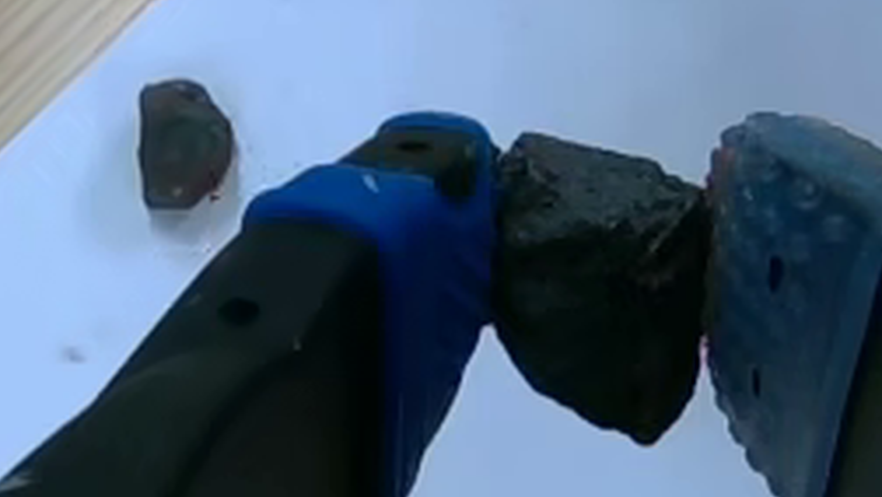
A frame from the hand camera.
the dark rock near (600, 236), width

Approximately 22 mm

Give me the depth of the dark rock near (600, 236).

Approximately 141 mm

